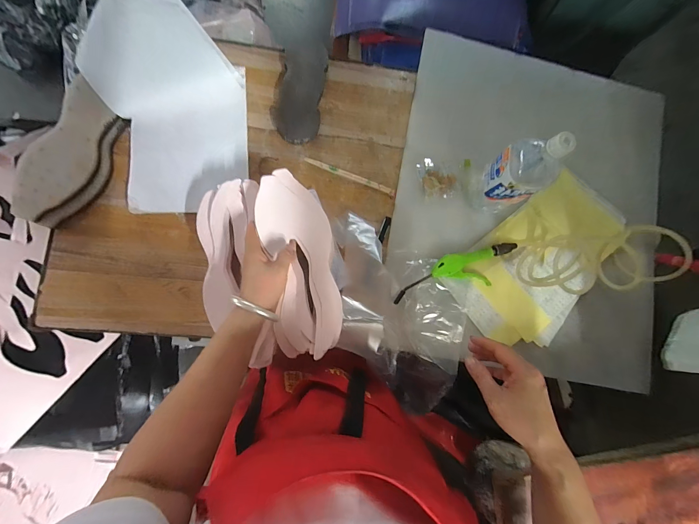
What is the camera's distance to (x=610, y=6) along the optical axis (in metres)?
0.976

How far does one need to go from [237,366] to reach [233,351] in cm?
2.1

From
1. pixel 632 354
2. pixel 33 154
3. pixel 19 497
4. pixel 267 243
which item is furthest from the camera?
pixel 19 497

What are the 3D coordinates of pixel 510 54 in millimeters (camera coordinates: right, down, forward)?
(367, -474, 683)

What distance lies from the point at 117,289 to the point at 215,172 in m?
0.276

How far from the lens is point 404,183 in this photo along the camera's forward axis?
0.602m

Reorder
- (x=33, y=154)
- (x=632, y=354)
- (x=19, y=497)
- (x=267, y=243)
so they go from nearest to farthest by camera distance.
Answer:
(x=267, y=243), (x=33, y=154), (x=632, y=354), (x=19, y=497)

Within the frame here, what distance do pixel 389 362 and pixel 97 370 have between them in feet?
2.543

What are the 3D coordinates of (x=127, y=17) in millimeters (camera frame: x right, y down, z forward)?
(-380, -417, 512)

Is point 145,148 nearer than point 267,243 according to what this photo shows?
No

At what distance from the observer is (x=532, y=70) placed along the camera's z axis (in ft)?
2.248

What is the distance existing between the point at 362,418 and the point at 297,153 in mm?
489

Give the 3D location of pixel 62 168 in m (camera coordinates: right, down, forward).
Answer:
(-0.488, -0.160, 0.508)

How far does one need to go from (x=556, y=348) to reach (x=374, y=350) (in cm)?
37.6

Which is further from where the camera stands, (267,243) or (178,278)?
(178,278)

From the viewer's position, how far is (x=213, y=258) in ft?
1.501

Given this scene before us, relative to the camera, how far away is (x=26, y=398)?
28.59 inches

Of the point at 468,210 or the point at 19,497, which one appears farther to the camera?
the point at 19,497

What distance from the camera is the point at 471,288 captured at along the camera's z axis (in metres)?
0.585

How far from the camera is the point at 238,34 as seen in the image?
81.6 centimetres

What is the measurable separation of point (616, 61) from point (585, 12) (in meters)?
0.331

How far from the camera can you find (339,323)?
0.480 m

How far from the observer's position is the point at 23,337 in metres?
0.749
